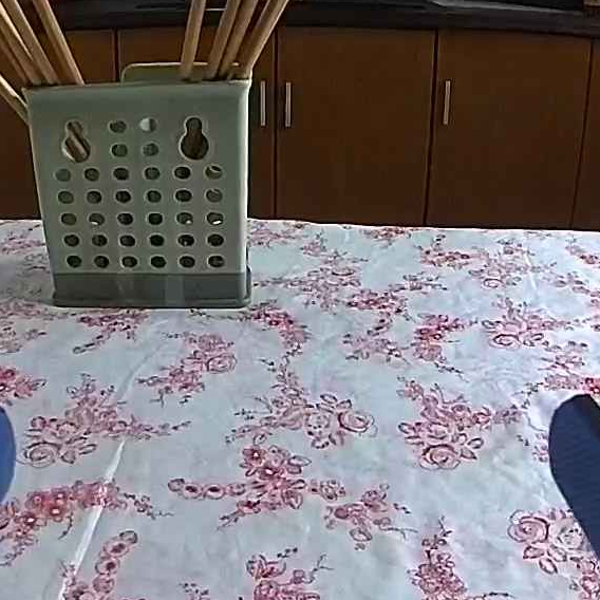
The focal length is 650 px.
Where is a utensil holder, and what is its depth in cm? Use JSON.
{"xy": [142, 164], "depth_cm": 36.8}
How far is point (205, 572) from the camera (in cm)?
21.4
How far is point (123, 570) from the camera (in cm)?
21.1
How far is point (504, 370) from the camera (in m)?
0.340
